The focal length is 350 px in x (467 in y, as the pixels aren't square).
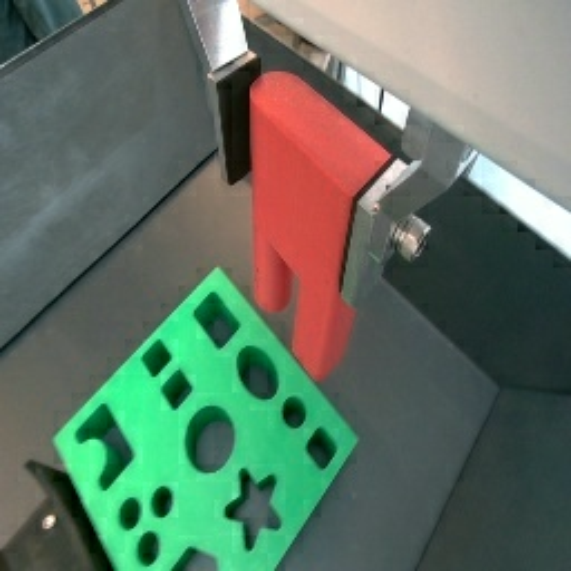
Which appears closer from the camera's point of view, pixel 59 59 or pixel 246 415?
pixel 246 415

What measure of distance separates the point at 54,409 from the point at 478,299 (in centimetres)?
52.1

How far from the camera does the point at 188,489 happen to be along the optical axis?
1.135 feet

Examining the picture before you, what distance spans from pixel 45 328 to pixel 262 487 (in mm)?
332

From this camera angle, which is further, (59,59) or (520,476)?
(59,59)

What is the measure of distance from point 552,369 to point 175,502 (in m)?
0.41

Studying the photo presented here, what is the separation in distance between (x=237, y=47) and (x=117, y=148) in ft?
1.44

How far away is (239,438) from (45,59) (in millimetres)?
450

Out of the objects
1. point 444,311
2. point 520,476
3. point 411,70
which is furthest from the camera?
point 444,311

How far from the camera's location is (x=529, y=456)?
1.183 feet

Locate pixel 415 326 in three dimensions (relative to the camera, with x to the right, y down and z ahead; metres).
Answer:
(0.185, 0.042, 0.468)

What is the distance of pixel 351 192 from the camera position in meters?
0.11

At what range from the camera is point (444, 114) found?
2.71 inches

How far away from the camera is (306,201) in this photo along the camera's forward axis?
13.3 cm

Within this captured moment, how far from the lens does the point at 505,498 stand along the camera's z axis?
0.35m

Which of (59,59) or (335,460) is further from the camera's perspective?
(59,59)

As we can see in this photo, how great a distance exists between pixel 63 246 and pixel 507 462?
1.913 feet

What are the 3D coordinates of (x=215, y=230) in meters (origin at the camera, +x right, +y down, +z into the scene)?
(-0.096, -0.062, 0.527)

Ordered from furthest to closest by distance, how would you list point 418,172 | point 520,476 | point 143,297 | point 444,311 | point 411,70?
point 143,297 → point 444,311 → point 520,476 → point 418,172 → point 411,70

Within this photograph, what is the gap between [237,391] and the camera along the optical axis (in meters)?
0.38

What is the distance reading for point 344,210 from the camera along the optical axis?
0.386ft

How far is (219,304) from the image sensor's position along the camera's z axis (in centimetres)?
44.4

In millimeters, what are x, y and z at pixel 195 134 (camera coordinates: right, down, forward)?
(-136, -183, 562)
